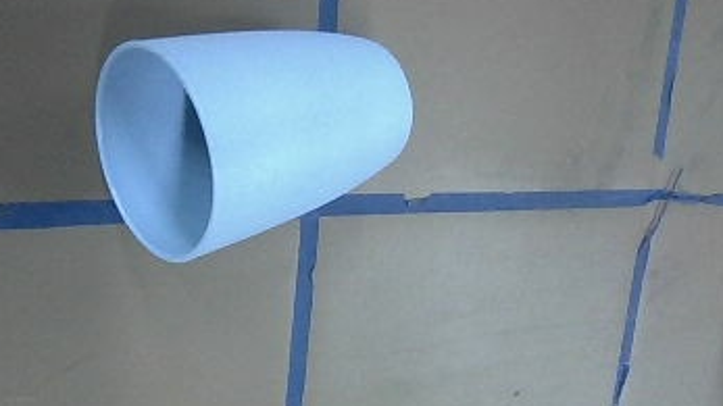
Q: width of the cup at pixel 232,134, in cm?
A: 6.8
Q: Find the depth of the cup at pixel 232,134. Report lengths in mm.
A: 316
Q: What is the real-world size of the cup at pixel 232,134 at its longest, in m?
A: 0.119
